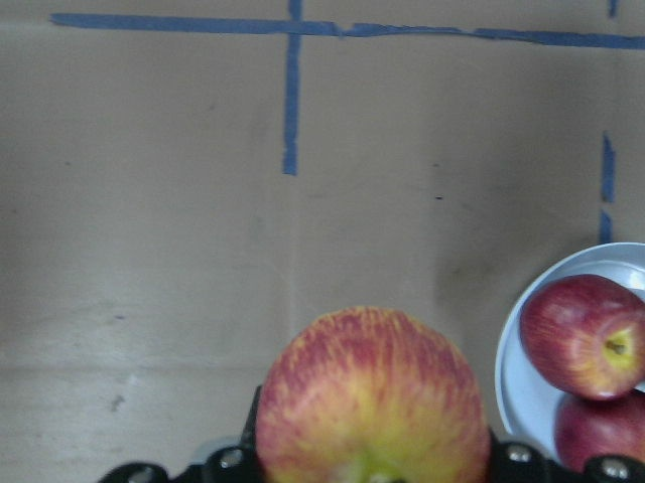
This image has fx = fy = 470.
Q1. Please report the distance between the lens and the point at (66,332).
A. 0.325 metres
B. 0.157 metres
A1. A. 0.325 metres

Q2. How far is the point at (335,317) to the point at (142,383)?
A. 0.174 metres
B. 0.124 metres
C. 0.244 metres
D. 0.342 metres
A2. C. 0.244 metres

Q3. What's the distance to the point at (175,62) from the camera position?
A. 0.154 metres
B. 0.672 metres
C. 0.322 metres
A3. C. 0.322 metres

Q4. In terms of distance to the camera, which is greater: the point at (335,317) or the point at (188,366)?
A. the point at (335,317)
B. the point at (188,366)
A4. B. the point at (188,366)

